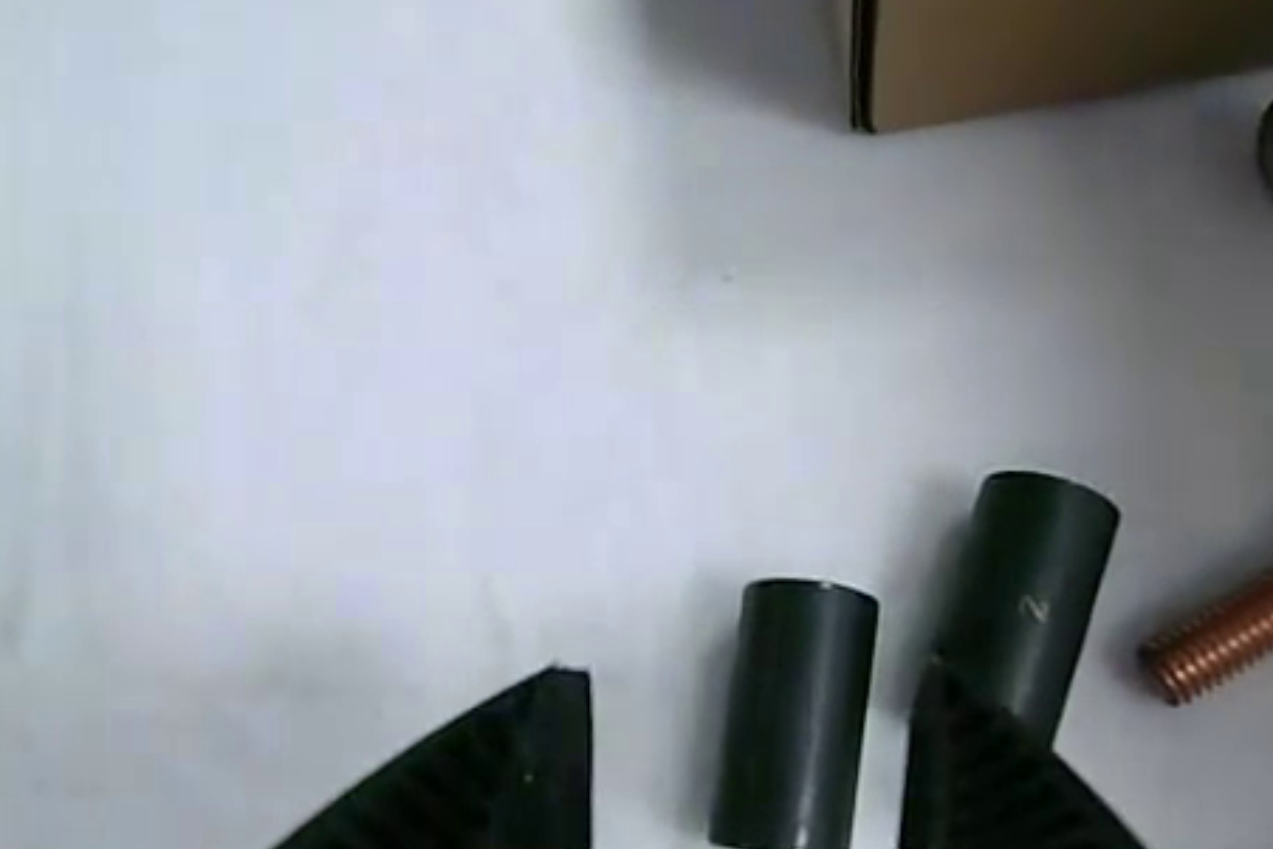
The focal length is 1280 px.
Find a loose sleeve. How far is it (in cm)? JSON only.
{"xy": [791, 717], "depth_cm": 15.5}
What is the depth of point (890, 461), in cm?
17.6
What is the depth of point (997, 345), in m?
0.178
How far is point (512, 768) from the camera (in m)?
0.115
